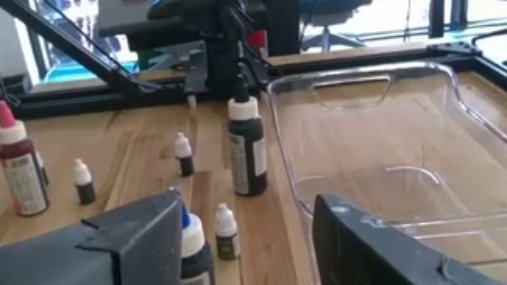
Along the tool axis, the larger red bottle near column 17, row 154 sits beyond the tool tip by 35.6 centimeters.
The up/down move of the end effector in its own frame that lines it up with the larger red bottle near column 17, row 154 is 14.2 centimeters down.
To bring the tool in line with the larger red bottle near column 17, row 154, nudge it left.
